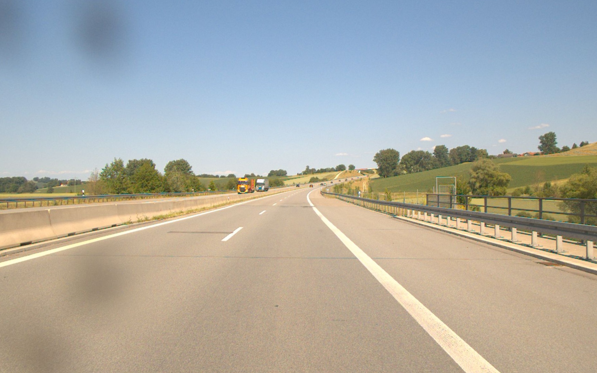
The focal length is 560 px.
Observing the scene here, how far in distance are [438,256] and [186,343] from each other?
862cm

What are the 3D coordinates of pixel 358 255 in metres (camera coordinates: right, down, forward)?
(1.41, 1.54, 13.08)

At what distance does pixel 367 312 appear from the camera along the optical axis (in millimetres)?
7020

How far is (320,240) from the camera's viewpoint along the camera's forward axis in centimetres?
1664

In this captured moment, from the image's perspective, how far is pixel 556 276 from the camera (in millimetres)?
10017

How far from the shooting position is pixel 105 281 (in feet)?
30.0

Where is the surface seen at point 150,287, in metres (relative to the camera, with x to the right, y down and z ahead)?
(-2.29, 1.49, 8.61)

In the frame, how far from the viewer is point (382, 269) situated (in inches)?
425

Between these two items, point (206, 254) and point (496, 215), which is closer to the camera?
point (206, 254)

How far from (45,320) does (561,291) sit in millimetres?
7264

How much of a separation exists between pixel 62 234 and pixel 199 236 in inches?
160

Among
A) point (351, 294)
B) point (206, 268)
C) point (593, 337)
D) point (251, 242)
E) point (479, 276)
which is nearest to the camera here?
point (593, 337)

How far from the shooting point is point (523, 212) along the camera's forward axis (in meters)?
18.0

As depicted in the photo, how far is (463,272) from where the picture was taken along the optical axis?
10.3 meters

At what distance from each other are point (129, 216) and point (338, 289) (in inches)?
653

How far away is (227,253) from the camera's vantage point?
13.3 m

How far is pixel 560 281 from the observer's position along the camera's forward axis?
9.52 metres

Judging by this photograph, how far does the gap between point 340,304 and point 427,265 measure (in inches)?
170

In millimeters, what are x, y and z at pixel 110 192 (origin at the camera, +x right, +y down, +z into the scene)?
(-24527, 778, 72522)

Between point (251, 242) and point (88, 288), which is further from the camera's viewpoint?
point (251, 242)

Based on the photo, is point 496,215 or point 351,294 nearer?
point 351,294

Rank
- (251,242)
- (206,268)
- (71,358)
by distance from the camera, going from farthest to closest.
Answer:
1. (251,242)
2. (206,268)
3. (71,358)

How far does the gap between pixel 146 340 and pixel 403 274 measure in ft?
18.5
